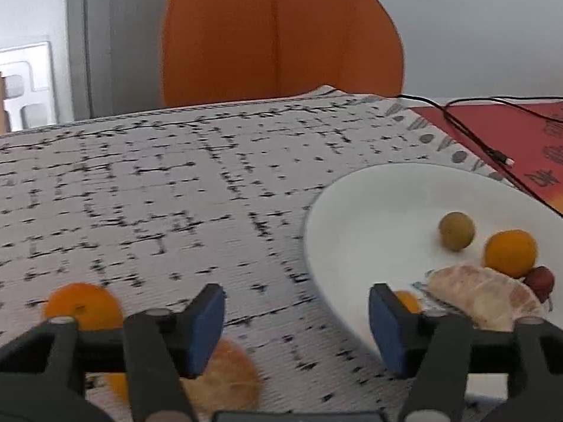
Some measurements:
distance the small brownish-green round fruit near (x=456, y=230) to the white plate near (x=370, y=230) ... 6.0 centimetres
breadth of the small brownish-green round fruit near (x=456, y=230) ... 2.6 centimetres
